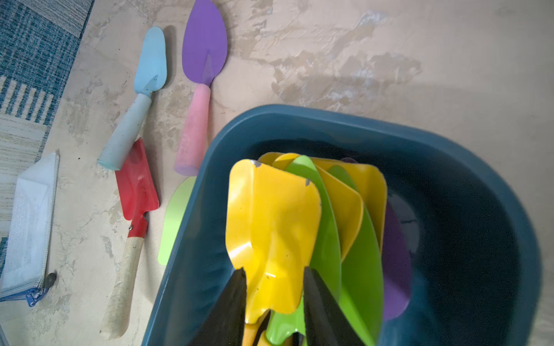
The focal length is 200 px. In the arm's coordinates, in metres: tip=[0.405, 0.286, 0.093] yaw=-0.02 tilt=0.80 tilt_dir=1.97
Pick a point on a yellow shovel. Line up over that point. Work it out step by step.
Yellow shovel: pixel (273, 228)
Spot straight below the gripper: (289, 272)
Gap right in the picture ≈ -0.009 m
Gap up in the picture ≈ 0.023 m
Picture right, in the arm's axes = (cos(yaw), sin(yaw)) = (cos(-0.02), sin(-0.02)) = (1.000, -0.020)
Picture up, in the arm's axes = (-sin(yaw), cos(yaw)) = (0.020, 1.000)
Move = gap right · picture right + gap up · picture up = -0.009 · (1.000, -0.020) + 0.023 · (0.020, 1.000) = (-0.009, 0.023) m
Target = tip + move = (0.405, 0.286) + (-0.009, 0.023) = (0.396, 0.309) m
Distance to move = √((-0.009)² + 0.023²) = 0.025 m
Lined up to begin with (within 0.02 m)? 0.025 ≥ 0.02, so no
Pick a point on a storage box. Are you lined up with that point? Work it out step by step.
Storage box: pixel (449, 156)
Spot straight below the gripper: (289, 272)
Gap right in the picture ≈ 0.078 m
Gap up in the picture ≈ 0.052 m
Picture right, in the arm's axes = (cos(yaw), sin(yaw)) = (cos(-0.02), sin(-0.02)) = (1.000, -0.020)
Picture up, in the arm's axes = (-sin(yaw), cos(yaw)) = (0.020, 1.000)
Move = gap right · picture right + gap up · picture up = 0.078 · (1.000, -0.020) + 0.052 · (0.020, 1.000) = (0.079, 0.050) m
Target = tip + move = (0.405, 0.286) + (0.079, 0.050) = (0.484, 0.336) m
Distance to move = √(0.079² + 0.050²) = 0.093 m
Lined up (within 0.02 m)? 0.093 ≥ 0.02, so no
